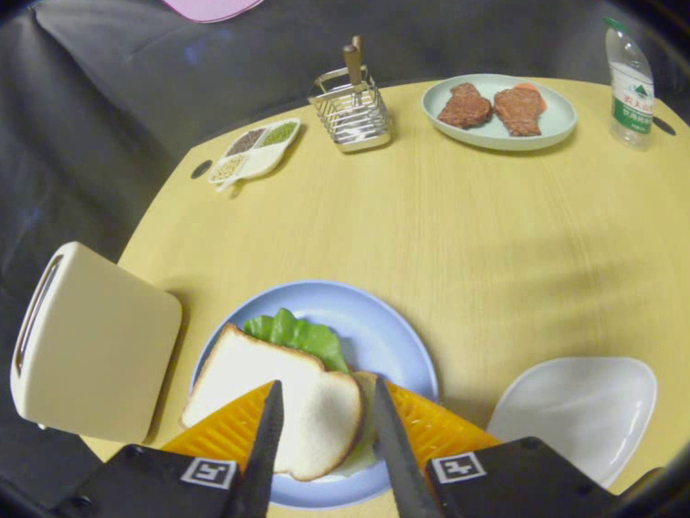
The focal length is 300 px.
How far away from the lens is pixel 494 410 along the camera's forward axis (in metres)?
0.17

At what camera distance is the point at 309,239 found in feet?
1.05

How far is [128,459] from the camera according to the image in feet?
0.16

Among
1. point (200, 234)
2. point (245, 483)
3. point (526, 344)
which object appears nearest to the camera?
point (245, 483)

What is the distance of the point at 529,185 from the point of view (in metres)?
0.26

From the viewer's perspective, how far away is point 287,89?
1.872ft

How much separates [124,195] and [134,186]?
43 mm

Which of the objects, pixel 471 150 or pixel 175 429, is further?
pixel 471 150

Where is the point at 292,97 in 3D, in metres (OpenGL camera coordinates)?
(-0.115, 0.430, -0.590)

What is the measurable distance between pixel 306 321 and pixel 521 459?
205 millimetres

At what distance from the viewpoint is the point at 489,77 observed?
0.34 meters

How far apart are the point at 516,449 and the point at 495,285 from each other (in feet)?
0.58

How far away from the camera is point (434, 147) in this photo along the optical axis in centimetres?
33.0

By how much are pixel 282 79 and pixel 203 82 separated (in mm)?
197

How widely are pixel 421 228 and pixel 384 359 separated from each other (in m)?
0.14

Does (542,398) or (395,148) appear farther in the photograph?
(395,148)

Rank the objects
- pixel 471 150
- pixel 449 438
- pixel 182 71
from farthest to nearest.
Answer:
1. pixel 182 71
2. pixel 471 150
3. pixel 449 438

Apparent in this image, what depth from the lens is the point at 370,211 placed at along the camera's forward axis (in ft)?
1.02

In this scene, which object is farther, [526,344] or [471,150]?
[471,150]

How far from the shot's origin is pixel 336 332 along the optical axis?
0.756ft

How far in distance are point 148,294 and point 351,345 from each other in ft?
0.72

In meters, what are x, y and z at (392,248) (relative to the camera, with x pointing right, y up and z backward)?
(0.045, 0.012, -0.276)

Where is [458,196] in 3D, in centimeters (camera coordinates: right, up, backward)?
(11.4, 7.2, -28.0)
